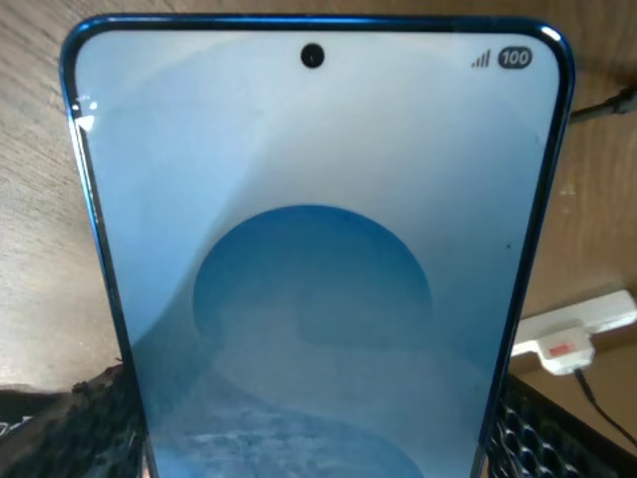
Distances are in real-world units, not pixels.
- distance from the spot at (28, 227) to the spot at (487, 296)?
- 20.3 centimetres
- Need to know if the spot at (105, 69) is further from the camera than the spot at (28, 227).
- no
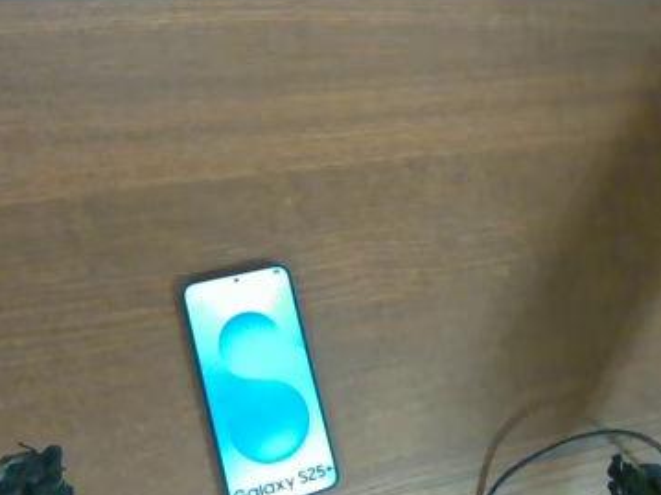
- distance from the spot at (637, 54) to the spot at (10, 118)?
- 54.7 centimetres
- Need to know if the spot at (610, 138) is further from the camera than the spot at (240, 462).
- yes
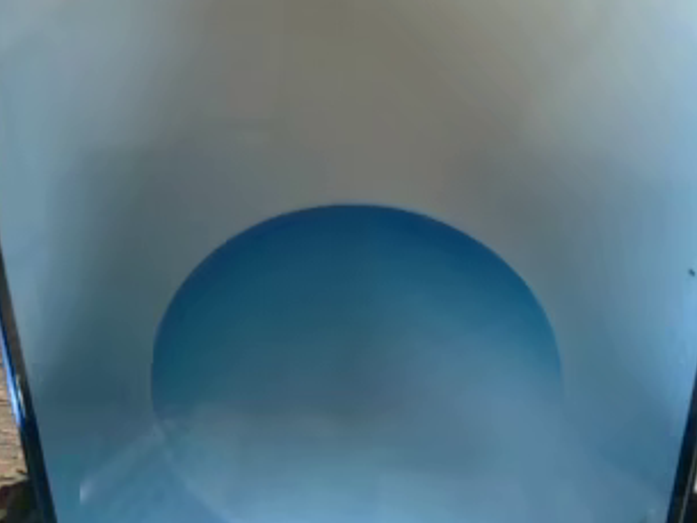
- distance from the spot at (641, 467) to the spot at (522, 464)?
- 1.3 centimetres
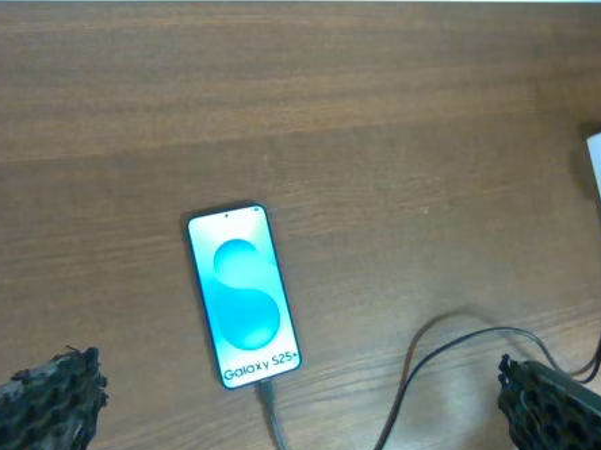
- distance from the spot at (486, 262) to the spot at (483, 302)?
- 4.4 centimetres
